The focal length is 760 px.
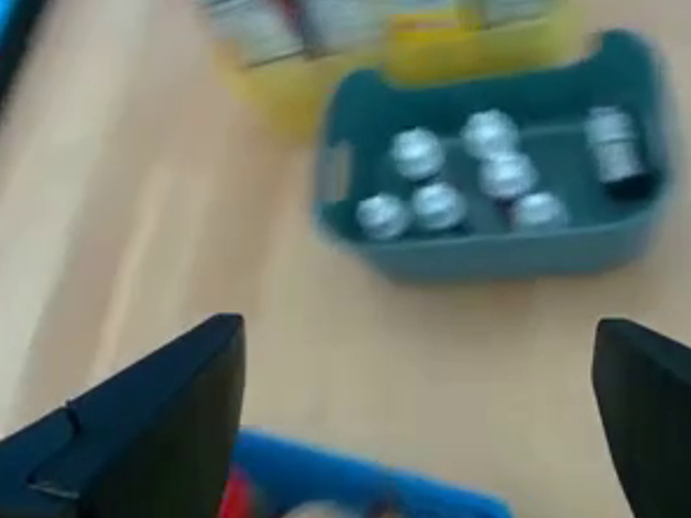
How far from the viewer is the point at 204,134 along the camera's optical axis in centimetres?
46.9

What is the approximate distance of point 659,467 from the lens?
8.9cm

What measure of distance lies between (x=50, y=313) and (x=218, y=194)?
0.397ft

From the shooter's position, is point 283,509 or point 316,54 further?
point 316,54

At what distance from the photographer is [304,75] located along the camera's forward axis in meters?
0.404

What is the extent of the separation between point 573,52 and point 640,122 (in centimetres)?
7.5

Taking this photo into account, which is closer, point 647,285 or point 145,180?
point 647,285

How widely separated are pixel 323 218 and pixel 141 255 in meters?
0.152

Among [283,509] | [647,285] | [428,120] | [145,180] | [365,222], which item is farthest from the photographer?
[145,180]

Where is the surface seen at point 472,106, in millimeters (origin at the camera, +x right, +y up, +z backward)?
(65, 78, -381)

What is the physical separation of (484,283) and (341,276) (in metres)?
0.074

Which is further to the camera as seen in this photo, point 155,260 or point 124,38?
point 124,38

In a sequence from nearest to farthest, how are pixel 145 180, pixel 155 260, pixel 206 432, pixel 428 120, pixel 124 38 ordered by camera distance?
pixel 206 432, pixel 428 120, pixel 155 260, pixel 145 180, pixel 124 38

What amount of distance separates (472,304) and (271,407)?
0.109 meters

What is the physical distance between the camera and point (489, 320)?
35.5cm

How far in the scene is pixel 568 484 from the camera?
0.314m

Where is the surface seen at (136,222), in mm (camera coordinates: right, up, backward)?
(-126, 22, -455)

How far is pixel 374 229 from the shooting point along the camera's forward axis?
355 millimetres

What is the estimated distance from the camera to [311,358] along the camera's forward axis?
1.239 feet

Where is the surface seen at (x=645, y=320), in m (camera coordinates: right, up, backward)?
(0.131, -0.027, -0.331)

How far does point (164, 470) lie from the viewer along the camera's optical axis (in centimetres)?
7.6

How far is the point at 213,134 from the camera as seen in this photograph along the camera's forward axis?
0.467 metres

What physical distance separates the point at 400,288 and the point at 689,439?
296 millimetres
